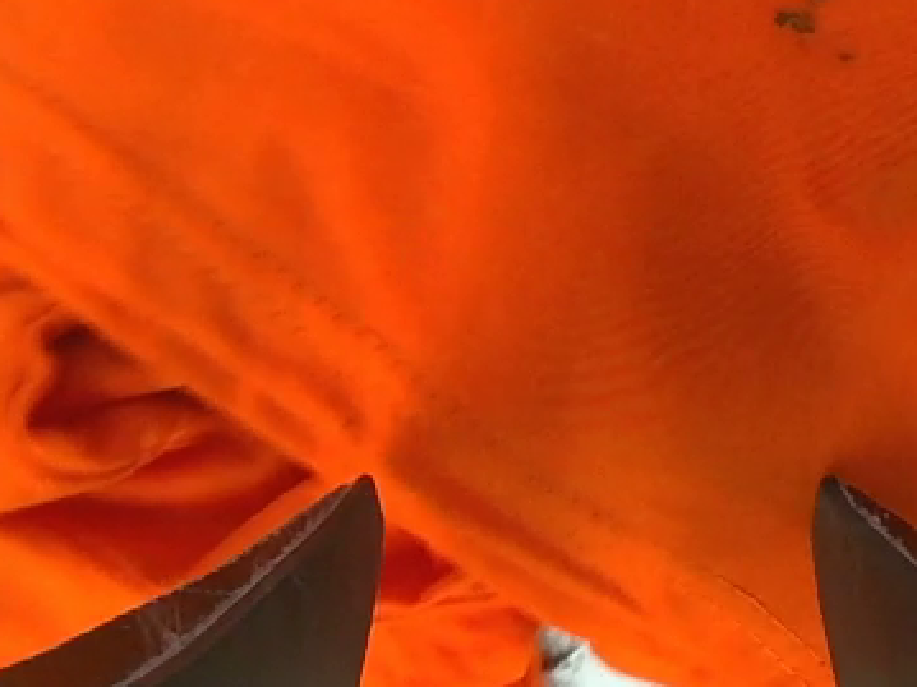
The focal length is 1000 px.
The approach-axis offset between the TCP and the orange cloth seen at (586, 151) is 3.4 centimeters.
